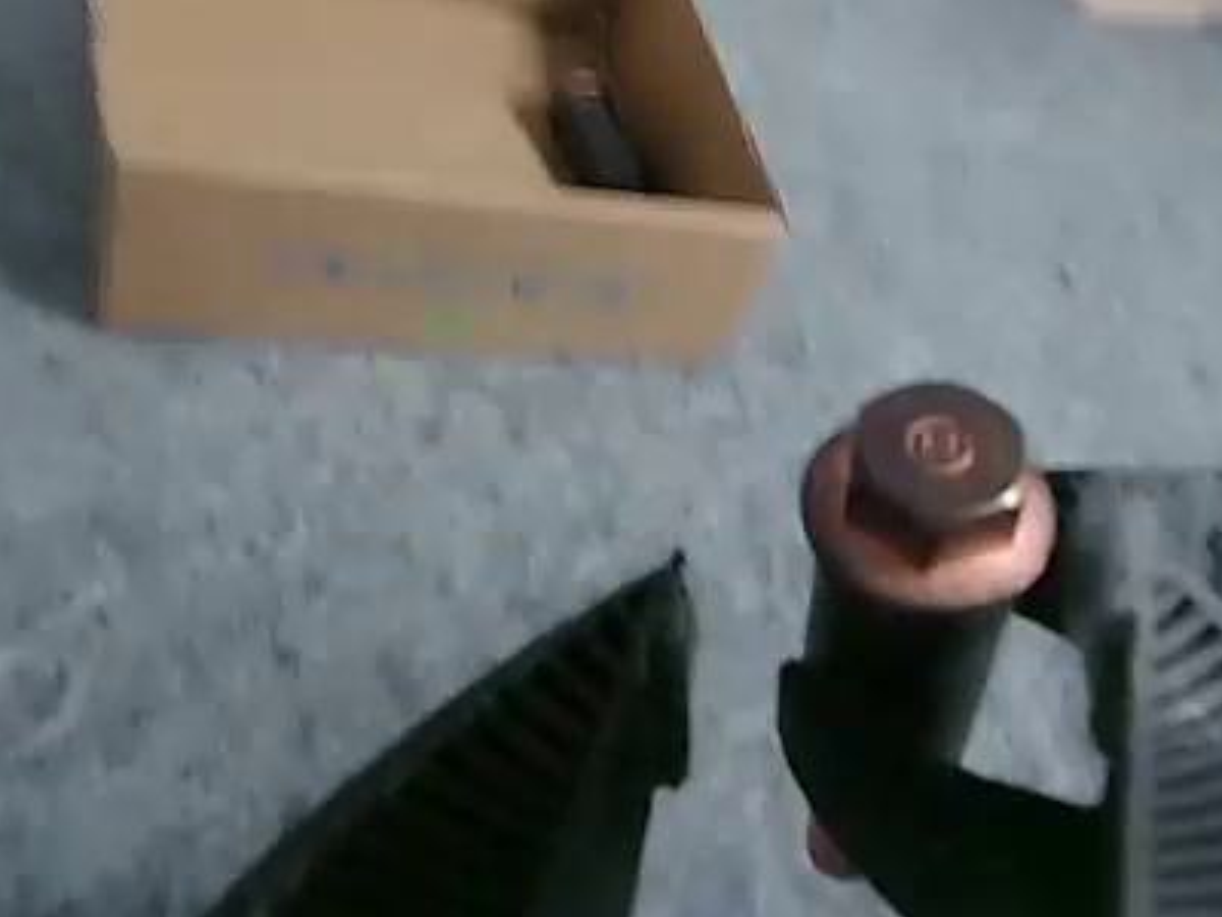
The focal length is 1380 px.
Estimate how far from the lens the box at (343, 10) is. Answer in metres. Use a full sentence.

Relative to the camera, the box at (343, 10) sits at a depth of 0.397m.

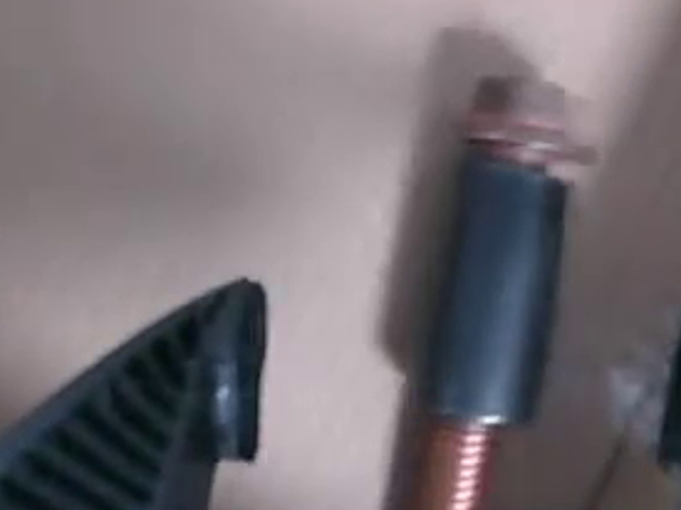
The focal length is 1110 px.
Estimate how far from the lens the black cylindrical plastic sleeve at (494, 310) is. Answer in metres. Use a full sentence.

Relative to the camera, the black cylindrical plastic sleeve at (494, 310) sits at a depth of 0.159m.

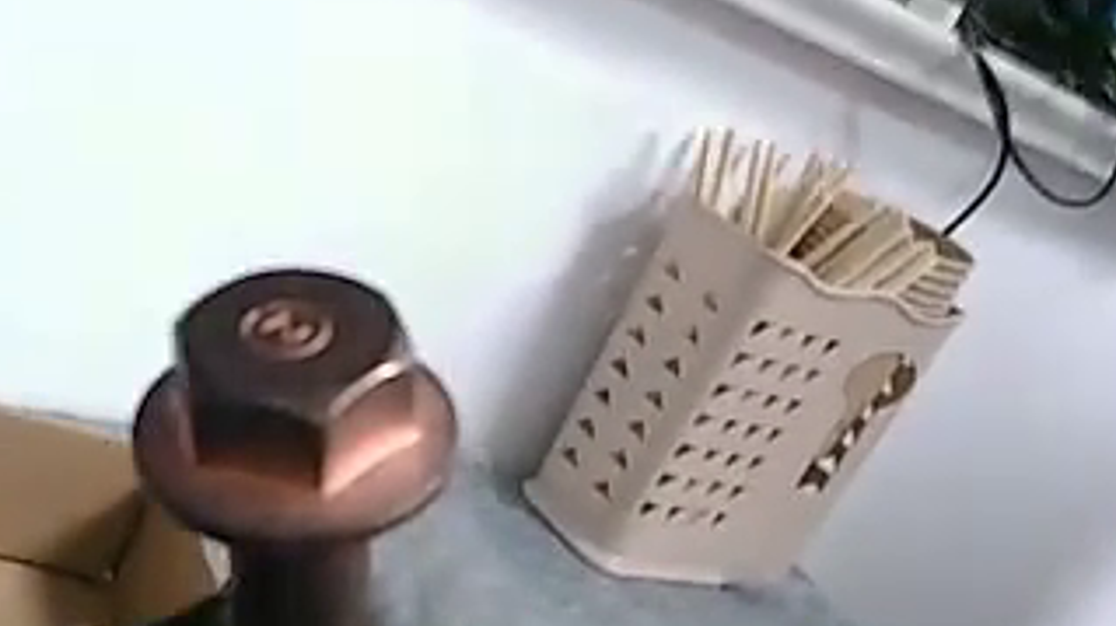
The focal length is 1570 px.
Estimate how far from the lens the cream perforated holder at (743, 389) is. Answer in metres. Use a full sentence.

Relative to the camera, the cream perforated holder at (743, 389) sits at a depth of 0.629m.

